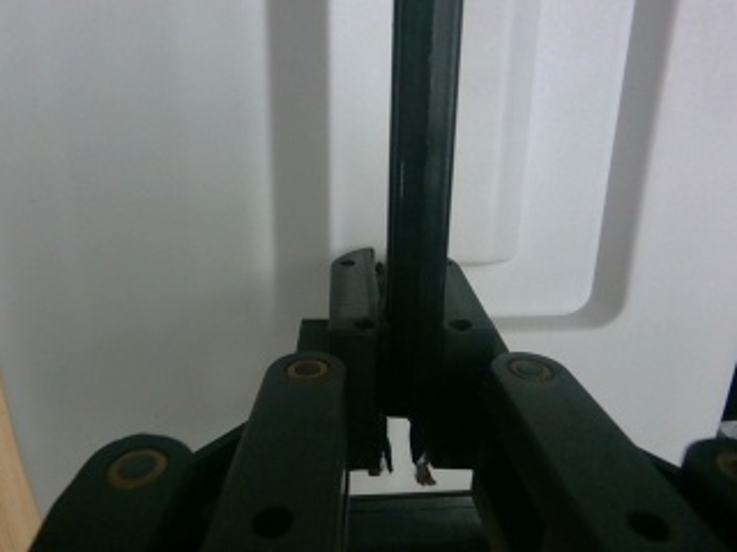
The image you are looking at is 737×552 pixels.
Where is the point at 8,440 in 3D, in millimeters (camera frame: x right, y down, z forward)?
(-204, 93, 271)

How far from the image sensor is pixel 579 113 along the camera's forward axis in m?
0.155

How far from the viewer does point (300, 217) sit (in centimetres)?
14.7

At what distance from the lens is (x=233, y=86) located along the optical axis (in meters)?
0.130

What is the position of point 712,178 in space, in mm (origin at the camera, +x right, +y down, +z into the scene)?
(111, -32, 167)

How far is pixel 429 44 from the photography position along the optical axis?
71mm

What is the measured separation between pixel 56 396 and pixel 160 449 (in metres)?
0.122

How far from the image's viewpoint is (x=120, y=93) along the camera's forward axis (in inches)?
4.95

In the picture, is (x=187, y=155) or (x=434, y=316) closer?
(x=434, y=316)

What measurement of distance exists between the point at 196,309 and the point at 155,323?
0.54 inches

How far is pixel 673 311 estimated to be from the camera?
177mm

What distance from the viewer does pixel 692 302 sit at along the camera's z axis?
0.176 meters

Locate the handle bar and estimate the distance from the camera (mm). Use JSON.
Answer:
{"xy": [422, 173], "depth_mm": 76}

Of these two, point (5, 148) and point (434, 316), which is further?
point (5, 148)

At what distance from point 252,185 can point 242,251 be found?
2.0 cm

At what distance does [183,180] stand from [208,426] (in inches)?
3.21

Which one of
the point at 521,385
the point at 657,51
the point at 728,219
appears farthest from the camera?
the point at 728,219

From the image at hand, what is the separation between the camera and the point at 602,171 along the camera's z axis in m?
0.165
